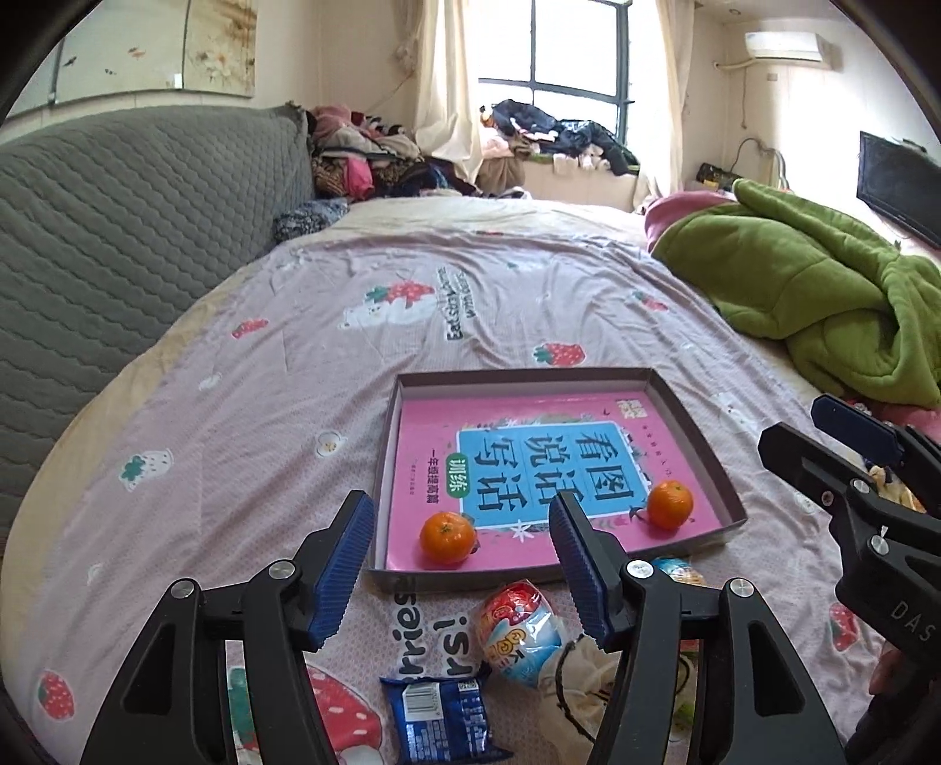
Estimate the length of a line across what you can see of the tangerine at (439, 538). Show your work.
Actual size ≈ 3.9 cm
Opposite edges: (419, 538), (476, 538)
Size in pixels = 476 - 419 = 57 px
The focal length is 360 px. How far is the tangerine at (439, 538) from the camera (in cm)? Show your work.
Distance = focal length × actual size / size in pixels = 360 × 3.9 / 57 = 24.6 cm
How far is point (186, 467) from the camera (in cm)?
29.6
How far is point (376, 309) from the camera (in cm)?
54.9
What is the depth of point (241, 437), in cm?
33.8
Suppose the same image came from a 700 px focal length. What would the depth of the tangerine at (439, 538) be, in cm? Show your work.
Distance = focal length × actual size / size in pixels = 700 × 3.9 / 57 = 47.9 cm
